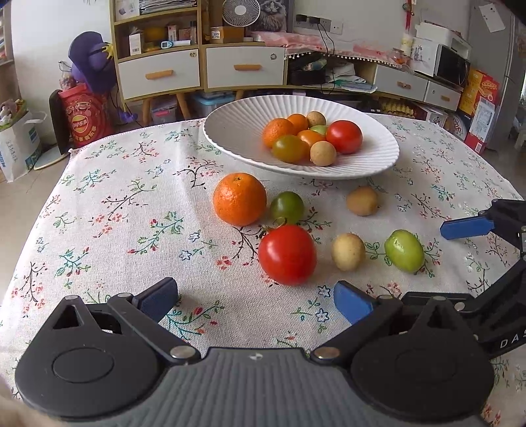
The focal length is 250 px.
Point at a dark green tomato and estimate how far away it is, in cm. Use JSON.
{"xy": [287, 207], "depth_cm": 17.8}
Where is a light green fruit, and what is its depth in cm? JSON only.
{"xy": [404, 250], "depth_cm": 14.8}
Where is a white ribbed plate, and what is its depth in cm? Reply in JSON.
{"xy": [237, 131], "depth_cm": 25.4}
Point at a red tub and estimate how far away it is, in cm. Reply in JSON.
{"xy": [87, 115], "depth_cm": 88.0}
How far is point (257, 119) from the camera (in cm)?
28.4
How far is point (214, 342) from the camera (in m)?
0.126
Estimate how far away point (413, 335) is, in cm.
5.6
